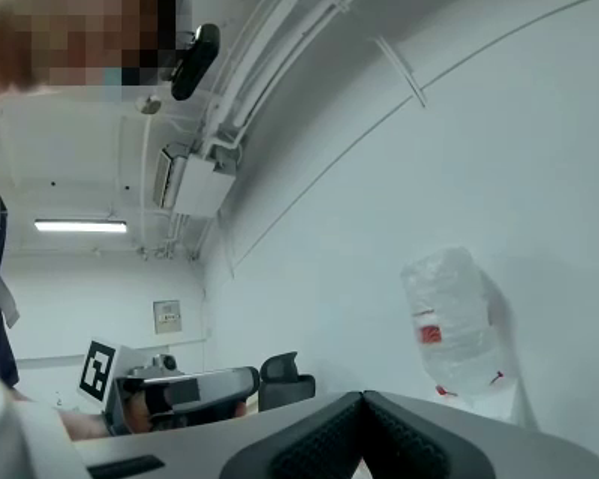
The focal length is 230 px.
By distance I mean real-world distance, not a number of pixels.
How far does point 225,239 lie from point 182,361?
2.61m

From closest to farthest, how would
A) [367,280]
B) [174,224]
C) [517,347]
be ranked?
[517,347] → [367,280] → [174,224]

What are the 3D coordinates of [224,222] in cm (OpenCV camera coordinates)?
(-101.6, -23.3, 318.0)

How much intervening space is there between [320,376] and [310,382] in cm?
30.2

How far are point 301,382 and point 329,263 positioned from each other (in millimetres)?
711

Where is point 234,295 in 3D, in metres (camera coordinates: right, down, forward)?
(-0.794, 0.646, 2.745)

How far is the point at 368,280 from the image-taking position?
1096 mm

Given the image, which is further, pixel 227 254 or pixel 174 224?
pixel 174 224

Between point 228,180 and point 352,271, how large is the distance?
1.92 m

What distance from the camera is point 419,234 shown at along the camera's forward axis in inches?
34.97

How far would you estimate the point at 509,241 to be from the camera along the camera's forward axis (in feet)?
1.89

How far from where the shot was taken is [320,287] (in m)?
1.41

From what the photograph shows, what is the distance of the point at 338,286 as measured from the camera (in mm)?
1274

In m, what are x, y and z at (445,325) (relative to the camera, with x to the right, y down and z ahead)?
(0.400, 0.235, 0.513)

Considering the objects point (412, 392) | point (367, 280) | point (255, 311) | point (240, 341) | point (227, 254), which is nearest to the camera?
point (412, 392)

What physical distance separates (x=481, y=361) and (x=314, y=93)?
1.97 m

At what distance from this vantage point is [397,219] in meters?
0.99

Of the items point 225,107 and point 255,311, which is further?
point 255,311

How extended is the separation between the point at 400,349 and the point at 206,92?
2.55 m

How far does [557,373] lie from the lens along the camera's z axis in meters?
0.34

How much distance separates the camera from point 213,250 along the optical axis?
3.68m

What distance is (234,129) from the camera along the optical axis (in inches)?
78.93
